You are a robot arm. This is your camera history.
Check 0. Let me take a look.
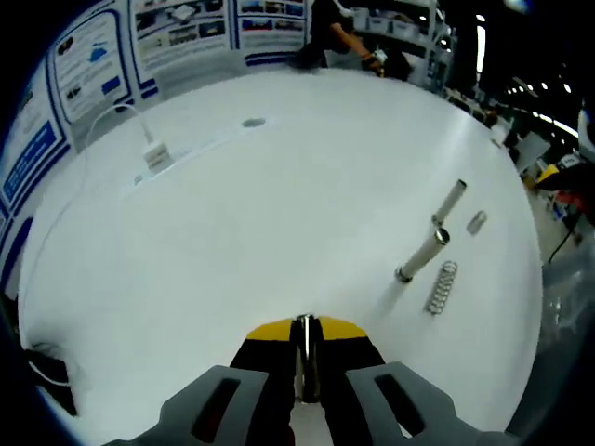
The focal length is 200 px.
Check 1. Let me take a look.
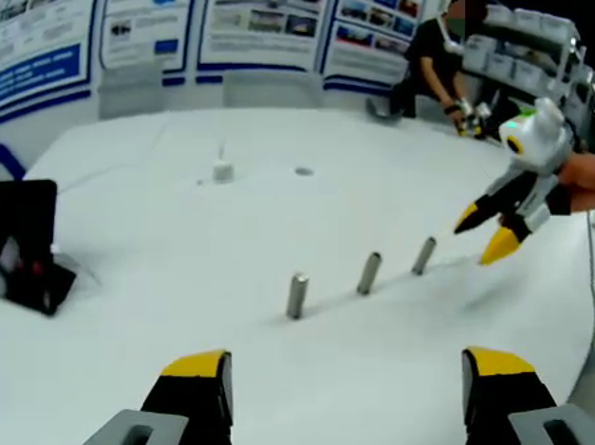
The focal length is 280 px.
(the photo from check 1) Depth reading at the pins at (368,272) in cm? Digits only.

29.8

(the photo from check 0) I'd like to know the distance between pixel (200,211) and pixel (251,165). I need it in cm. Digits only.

8.4

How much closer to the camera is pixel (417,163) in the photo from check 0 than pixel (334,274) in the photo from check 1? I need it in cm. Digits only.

8.3

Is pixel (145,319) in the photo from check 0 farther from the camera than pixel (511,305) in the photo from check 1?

nope

